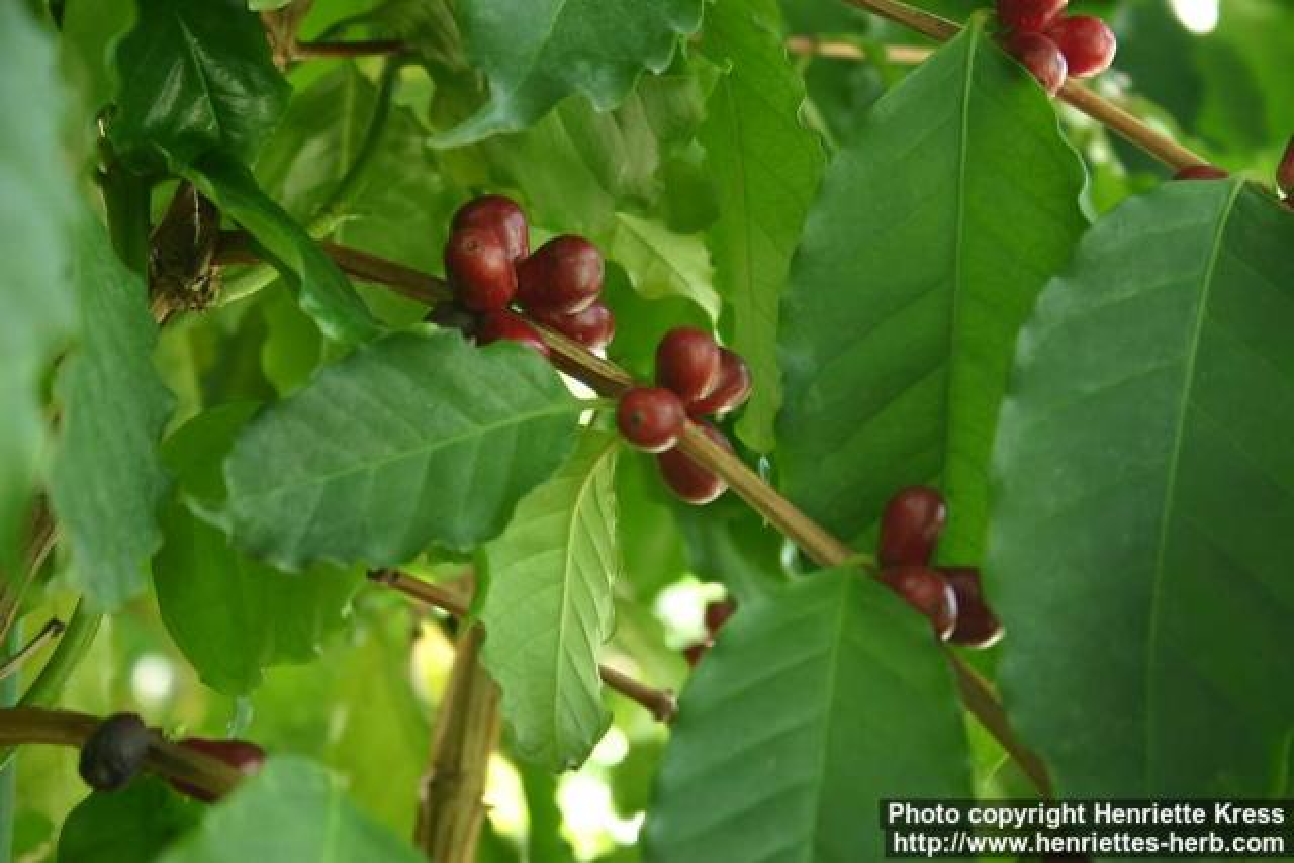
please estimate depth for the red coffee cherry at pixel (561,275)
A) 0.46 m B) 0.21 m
A) 0.46 m
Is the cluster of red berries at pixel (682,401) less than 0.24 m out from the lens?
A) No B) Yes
A) No
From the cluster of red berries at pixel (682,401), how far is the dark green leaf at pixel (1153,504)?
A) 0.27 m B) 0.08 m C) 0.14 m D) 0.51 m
B) 0.08 m
